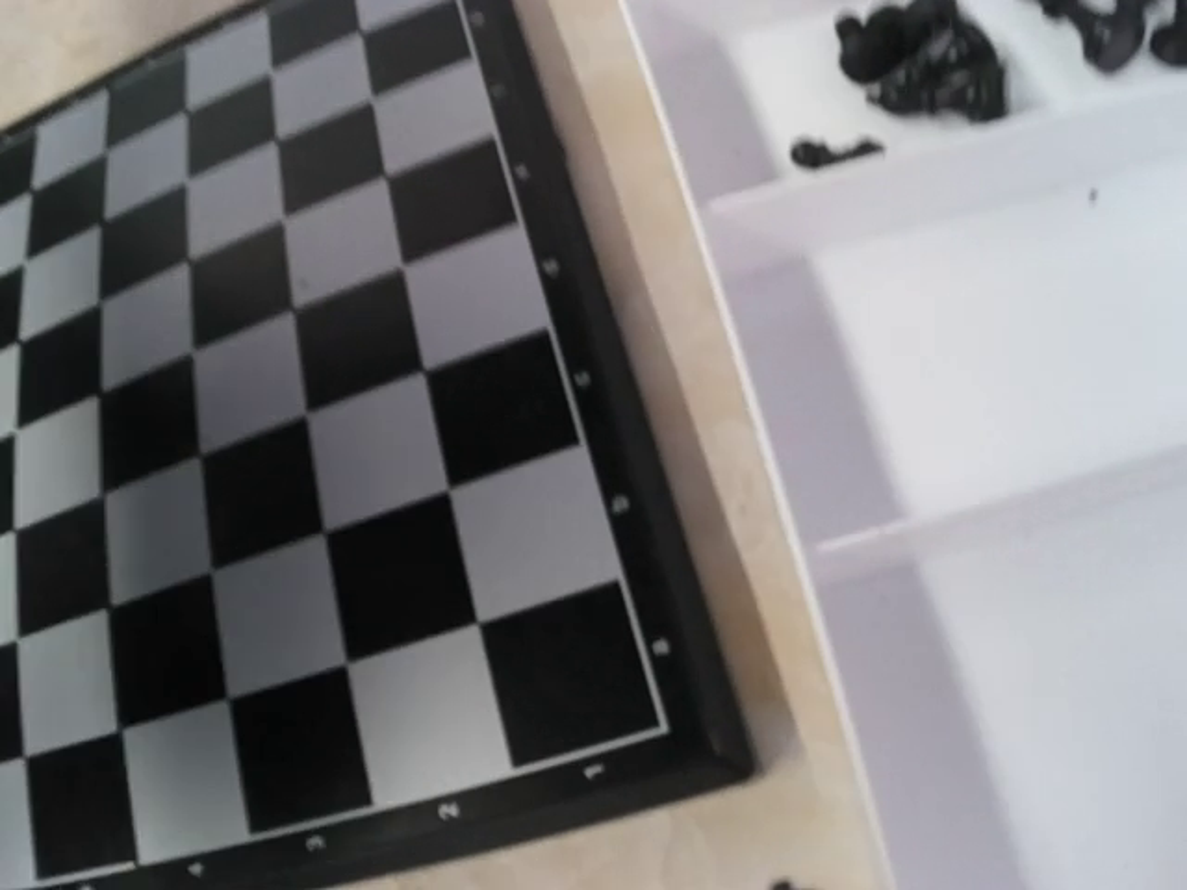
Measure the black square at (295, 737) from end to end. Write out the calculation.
True size ≈ 3.0 cm
Opposite edges: (285, 684), (311, 819)
Apparent size = √((311 - 285)² + (819 - 684)²) = 137 px
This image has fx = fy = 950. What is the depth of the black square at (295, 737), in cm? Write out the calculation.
Depth = focal length × true size / apparent size = 950 × 3.0 / 137 = 20.8 cm
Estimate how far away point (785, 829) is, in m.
0.183
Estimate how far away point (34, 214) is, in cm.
28.6
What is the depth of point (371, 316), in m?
0.233
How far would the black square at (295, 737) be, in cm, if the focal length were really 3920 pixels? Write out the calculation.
Depth = focal length × true size / apparent size = 3920 × 3.0 / 137 = 85.8 cm
